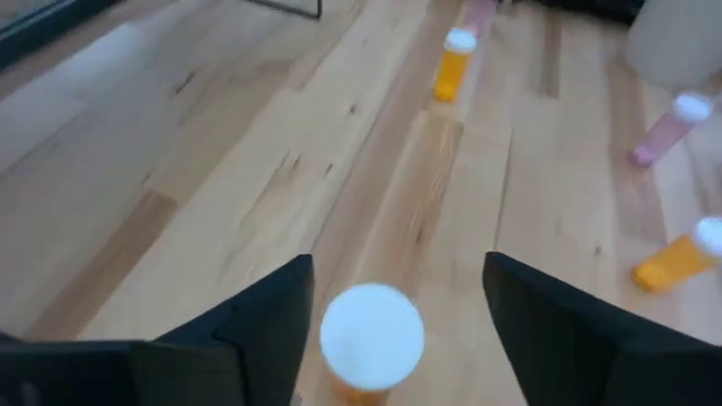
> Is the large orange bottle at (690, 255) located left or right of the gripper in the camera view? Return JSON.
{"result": "right"}
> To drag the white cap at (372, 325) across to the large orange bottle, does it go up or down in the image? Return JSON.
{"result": "up"}
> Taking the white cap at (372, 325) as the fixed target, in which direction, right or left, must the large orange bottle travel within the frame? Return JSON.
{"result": "left"}
